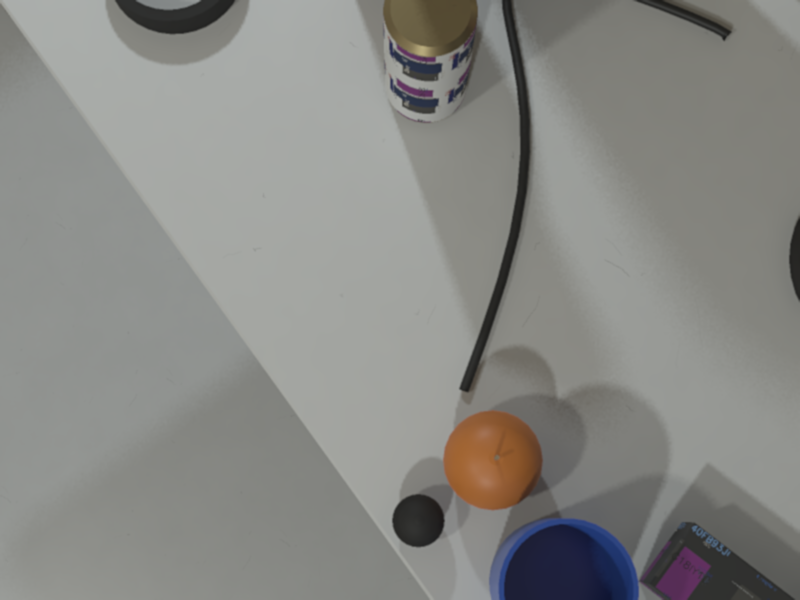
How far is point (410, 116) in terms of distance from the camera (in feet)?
2.82

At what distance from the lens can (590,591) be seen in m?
0.82

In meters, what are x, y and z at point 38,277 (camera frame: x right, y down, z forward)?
(-0.396, -0.025, 1.466)

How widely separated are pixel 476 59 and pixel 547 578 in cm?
33.6

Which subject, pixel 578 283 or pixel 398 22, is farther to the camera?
pixel 578 283

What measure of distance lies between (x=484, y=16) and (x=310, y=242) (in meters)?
0.19

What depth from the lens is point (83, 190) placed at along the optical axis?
1.48 m

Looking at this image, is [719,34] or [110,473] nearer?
[719,34]

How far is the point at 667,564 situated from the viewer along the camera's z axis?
788mm

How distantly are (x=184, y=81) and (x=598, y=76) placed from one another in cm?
27.1

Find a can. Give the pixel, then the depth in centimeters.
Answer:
[428,55], 74.1 centimeters

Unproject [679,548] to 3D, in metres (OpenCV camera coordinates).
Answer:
(0.165, 0.147, 0.790)

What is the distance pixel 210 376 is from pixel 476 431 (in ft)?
2.32

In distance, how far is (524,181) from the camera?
0.86m

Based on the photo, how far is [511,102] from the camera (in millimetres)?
872

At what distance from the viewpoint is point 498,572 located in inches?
29.85

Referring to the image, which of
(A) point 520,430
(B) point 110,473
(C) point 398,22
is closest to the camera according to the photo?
(C) point 398,22

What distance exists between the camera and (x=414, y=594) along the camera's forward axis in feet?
4.63
